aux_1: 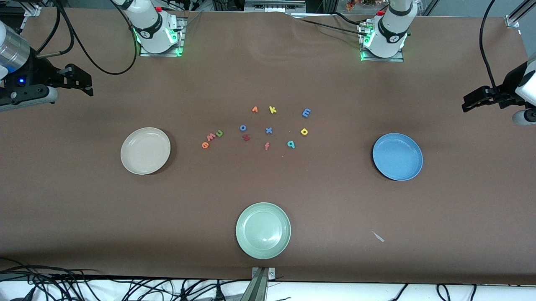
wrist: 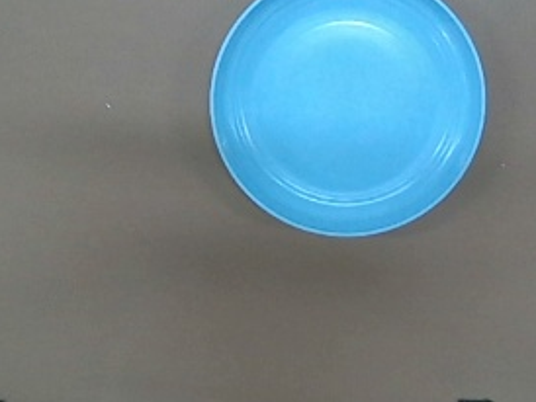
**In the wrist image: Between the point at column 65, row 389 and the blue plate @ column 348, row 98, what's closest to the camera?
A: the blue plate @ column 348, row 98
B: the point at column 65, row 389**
A

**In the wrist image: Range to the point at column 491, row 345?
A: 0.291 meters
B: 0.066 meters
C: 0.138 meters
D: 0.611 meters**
D

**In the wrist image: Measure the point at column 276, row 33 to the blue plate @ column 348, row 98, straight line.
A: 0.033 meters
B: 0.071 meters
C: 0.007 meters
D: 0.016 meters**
B

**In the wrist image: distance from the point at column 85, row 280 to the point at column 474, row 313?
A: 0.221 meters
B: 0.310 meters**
B

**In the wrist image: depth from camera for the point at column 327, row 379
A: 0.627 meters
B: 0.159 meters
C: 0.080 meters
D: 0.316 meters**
A

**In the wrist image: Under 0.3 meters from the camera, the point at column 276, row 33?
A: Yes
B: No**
B

